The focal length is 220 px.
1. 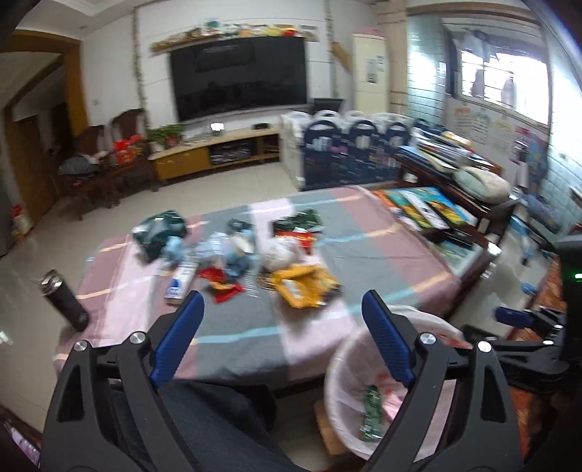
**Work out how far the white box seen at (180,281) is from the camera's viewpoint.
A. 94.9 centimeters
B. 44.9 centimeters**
B

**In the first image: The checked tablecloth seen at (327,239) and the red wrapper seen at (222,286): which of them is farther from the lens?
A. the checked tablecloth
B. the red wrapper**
A

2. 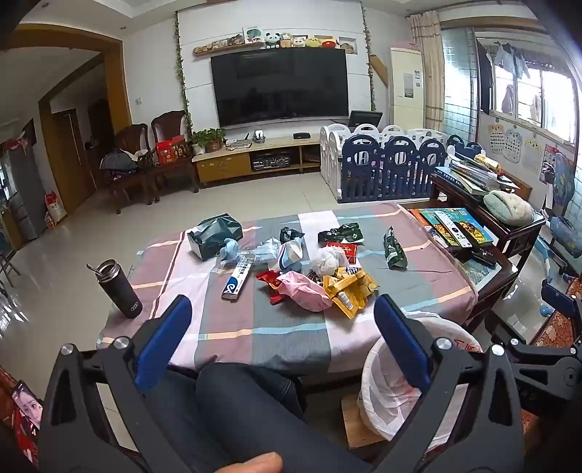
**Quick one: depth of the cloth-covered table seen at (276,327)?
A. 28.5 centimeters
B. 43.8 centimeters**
B

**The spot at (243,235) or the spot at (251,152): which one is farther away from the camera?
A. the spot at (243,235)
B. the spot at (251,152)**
B

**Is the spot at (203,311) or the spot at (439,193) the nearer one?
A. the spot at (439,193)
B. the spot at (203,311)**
B

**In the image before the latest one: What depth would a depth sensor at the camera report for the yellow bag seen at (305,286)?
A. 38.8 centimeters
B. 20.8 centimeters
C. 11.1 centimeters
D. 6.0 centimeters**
A

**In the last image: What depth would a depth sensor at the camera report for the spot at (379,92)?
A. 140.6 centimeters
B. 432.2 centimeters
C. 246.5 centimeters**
C

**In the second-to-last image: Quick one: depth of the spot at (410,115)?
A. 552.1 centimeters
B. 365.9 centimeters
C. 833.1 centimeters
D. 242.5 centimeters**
D

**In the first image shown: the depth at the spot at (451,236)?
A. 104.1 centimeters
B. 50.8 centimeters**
B

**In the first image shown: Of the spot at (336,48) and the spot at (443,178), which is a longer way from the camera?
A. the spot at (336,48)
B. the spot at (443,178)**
A

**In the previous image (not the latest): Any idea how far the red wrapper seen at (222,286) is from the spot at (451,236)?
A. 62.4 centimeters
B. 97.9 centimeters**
A

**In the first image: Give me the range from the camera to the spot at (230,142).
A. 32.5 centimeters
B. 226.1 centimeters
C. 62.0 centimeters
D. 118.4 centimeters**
B

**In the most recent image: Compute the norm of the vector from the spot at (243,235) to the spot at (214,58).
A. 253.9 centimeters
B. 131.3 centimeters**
A

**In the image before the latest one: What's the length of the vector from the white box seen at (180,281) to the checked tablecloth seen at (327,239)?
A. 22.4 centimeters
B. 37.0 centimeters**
B

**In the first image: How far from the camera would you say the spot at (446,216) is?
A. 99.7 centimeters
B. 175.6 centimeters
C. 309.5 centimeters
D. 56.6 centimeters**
D

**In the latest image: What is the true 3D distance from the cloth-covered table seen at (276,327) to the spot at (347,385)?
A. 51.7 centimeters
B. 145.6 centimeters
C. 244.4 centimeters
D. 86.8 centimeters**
A

